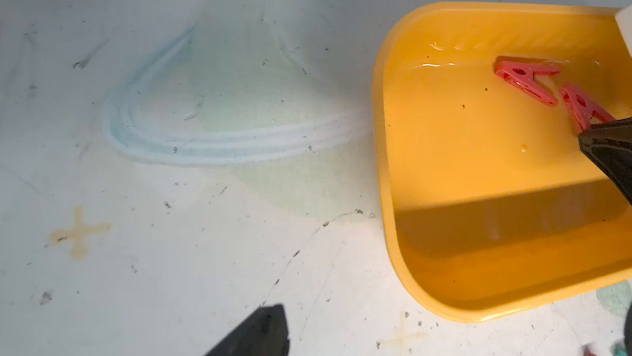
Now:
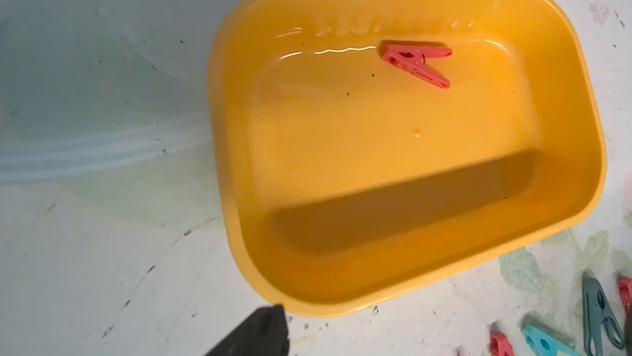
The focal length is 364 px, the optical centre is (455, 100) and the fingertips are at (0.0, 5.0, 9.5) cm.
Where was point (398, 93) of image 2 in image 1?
[508, 108]
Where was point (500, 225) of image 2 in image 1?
[602, 251]
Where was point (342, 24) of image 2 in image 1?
[465, 40]
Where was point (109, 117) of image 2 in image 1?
[268, 114]
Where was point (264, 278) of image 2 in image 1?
[408, 271]
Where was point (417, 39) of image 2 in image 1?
[528, 56]
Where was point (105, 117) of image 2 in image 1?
[266, 114]
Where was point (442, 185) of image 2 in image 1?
[544, 201]
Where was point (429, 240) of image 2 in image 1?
[533, 255]
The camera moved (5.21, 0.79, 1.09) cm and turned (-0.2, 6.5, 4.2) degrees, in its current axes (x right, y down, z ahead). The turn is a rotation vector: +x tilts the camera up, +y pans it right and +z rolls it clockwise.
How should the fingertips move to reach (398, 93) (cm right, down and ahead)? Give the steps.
Same point in image 1: (508, 108)
Lens distortion: small
Without the rotation = (508, 108) rotated by (0.2, -6.5, -4.2) degrees = (467, 104)
Parallax in x = 467 - 398 = 69 px
Pixels from centre = 467 - 455 = 12 px
Depth = (focal length * move right - pixels from centre * move ahead) / parallax = (364 * 5.21 - 12 * 1.09) / 69 = (1896.44 - 13.08) / 69 = 1883.36 / 69 = 27.3 cm
Right of the camera = (x - centre x) * depth / focal length = (398 - 455) * 27.3 / 364 = -4.3 cm
Down from the camera = (y - centre y) * depth / focal length = (93 - 100) * 27.3 / 364 = -0.5 cm
From the fingertips = (right, down, depth) - fingertips = (-4.3, -0.5, 27.3) - (0.0, 5.0, 9.5) = (-4.3, -5.5, 17.8) cm
Between the fingers? no
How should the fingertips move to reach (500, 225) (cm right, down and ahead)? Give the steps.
Same point in image 1: (602, 251)
Lens distortion: small
Without the rotation = (602, 251) rotated by (0.2, -6.5, -4.2) degrees = (566, 234)
Parallax in x = 566 - 500 = 66 px
Pixels from centre = 566 - 455 = 111 px
Depth = (focal length * move right - pixels from centre * move ahead) / parallax = (364 * 5.21 - 111 * 1.09) / 66 = (1896.44 - 120.99) / 66 = 1775.45 / 66 = 26.9 cm
Right of the camera ~ 3.3 cm
Down from the camera ~ 8.6 cm
From the fingertips = (right, down, depth) - fingertips = (3.3, 8.6, 26.9) - (0.0, 5.0, 9.5) = (3.3, 3.6, 17.4) cm
Between the fingers? no
